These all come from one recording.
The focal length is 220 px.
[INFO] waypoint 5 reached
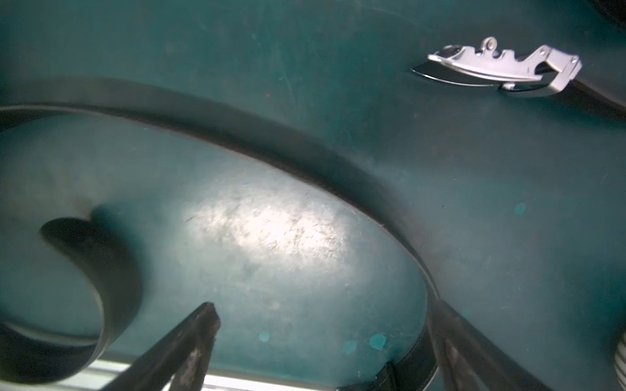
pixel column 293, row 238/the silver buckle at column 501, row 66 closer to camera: the silver buckle at column 501, row 66
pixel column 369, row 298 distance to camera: 8 inches
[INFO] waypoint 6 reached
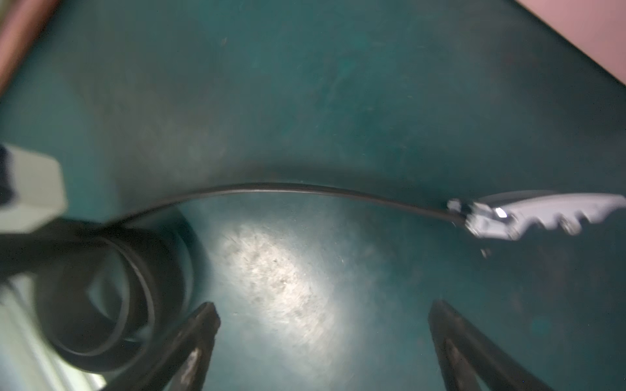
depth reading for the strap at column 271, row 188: 8 inches
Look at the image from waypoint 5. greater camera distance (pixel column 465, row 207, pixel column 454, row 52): pixel column 465, row 207
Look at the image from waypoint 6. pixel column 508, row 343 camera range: 6 inches
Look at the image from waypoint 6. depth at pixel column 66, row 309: 8 inches
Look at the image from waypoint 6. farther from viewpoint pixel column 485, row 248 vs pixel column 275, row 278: pixel column 275, row 278
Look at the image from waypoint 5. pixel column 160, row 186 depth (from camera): 7 inches
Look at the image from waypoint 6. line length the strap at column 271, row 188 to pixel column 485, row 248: 7 inches
